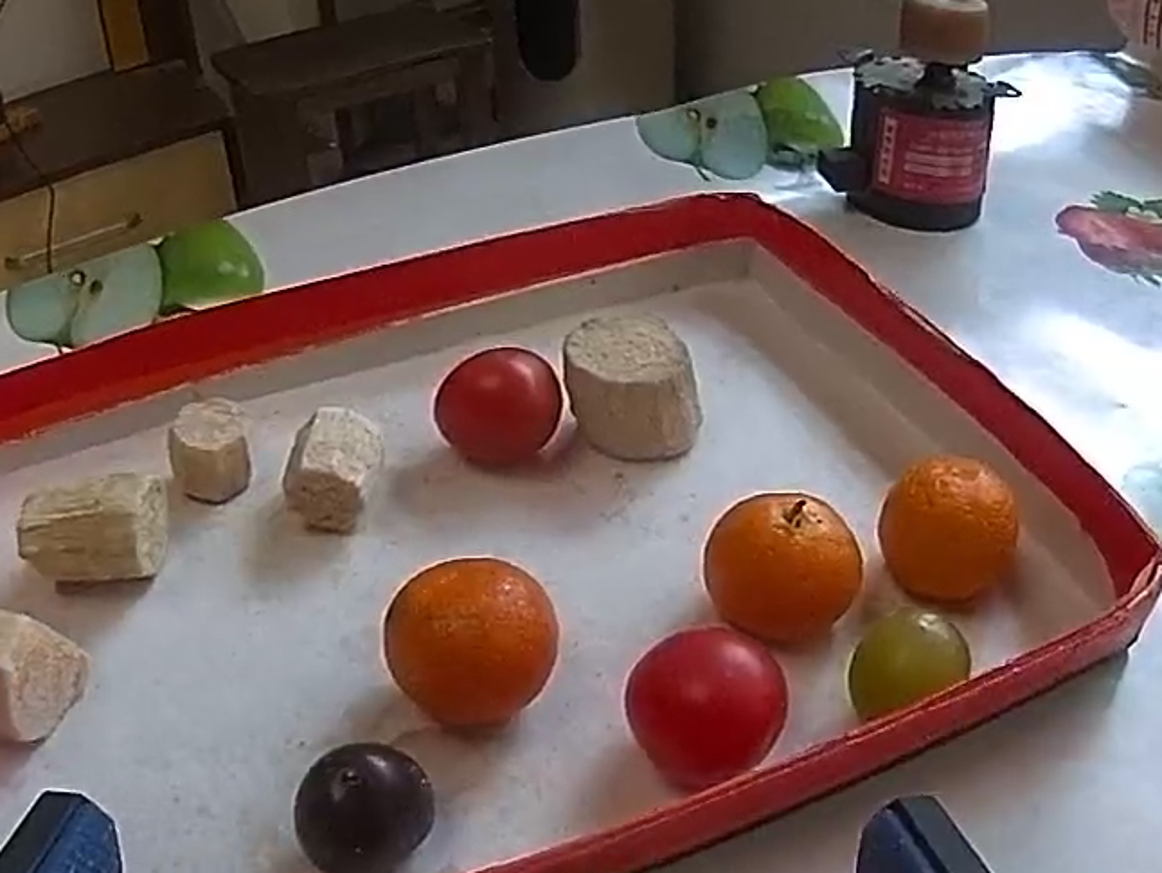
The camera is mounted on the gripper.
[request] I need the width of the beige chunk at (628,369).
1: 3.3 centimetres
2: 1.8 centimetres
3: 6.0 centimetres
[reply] 1
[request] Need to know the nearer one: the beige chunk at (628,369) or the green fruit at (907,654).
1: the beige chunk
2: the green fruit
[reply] 2
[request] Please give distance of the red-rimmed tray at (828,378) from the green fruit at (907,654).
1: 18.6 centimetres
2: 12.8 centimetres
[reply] 2
